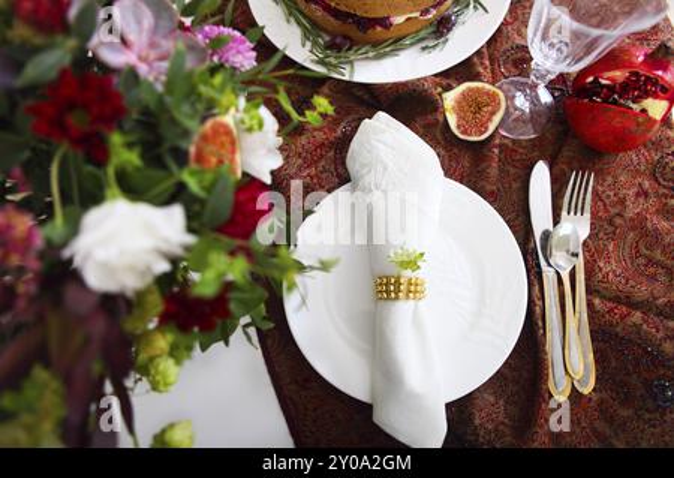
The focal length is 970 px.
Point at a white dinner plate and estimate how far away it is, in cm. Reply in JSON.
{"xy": [453, 297], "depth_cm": 92.5}
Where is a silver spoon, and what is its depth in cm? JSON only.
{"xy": [563, 267], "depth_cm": 95.2}
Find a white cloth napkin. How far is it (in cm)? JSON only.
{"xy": [400, 322], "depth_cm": 88.4}
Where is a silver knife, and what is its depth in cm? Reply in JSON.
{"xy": [547, 277], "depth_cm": 95.1}
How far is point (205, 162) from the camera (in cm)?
66.4
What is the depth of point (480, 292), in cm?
92.8
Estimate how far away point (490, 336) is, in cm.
91.2
